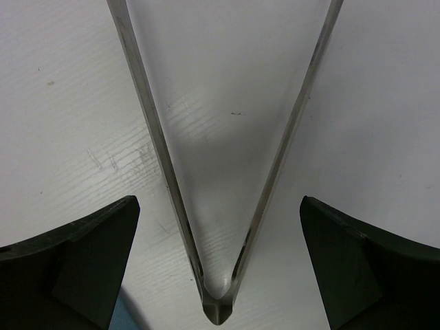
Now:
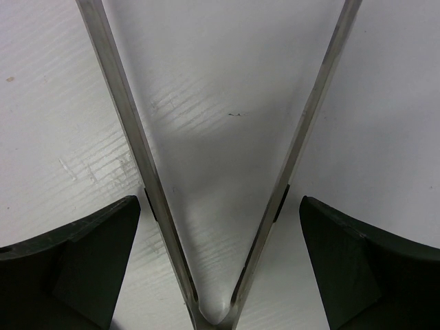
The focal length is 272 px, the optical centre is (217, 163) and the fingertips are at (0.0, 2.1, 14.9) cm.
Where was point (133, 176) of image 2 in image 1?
[149, 165]
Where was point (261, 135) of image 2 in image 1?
[258, 131]
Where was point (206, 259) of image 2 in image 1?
[211, 238]
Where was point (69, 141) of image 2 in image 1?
[96, 135]
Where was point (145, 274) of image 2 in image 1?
[157, 252]
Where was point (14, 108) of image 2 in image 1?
[52, 107]
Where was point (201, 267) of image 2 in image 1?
[206, 245]
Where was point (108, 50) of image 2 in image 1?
[135, 60]
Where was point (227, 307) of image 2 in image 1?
[229, 283]
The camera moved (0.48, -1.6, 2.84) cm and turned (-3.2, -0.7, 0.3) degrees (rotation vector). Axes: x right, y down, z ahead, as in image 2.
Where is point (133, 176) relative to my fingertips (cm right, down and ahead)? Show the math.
Same point in image 1: (149, 165)
Lens distortion: small
Without the rotation = (149, 165) rotated by (3.2, 0.7, -0.3) degrees = (152, 150)
Parallax in y = 150 - 176 = -26 px
Pixels from centre = 150 - 163 = -13 px
Depth = (focal length * move down - pixels from centre * move ahead) / parallax = (272 * (-1.6) - (-13) * 2.84) / (-26) = (-435.2 - (-36.92)) / (-26) = -398.28 / (-26) = 15.3 cm
Right of the camera = (x - centre x) * depth / focal length = (133 - 217) * 15.3 / 272 = -4.7 cm
Down from the camera = (y - centre y) * depth / focal length = (176 - 163) * 15.3 / 272 = 0.7 cm
Offset = (right, down, depth) - fingertips = (-4.7, 0.7, 15.3) - (0.0, 2.1, 14.9) = (-4.7, -1.4, 0.4) cm
Between the fingers? maybe
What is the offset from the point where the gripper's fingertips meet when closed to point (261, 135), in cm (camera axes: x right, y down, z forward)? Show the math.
Same point in image 1: (258, 131)
Lens distortion: small
Without the rotation = (258, 131) rotated by (3.2, 0.7, -0.3) degrees = (262, 115)
Parallax in y = 115 - 135 = -20 px
Pixels from centre = 115 - 163 = -48 px
Depth = (focal length * move down - pixels from centre * move ahead) / parallax = (272 * (-1.6) - (-48) * 2.84) / (-20) = (-435.2 - (-136.32)) / (-20) = -298.88 / (-20) = 14.9 cm
Right of the camera = (x - centre x) * depth / focal length = (261 - 217) * 14.9 / 272 = 2.4 cm
Down from the camera = (y - centre y) * depth / focal length = (135 - 163) * 14.9 / 272 = -1.5 cm
Offset = (right, down, depth) - fingertips = (2.4, -1.5, 14.9) - (0.0, 2.1, 14.9) = (2.4, -3.6, 0.0) cm
Between the fingers? no
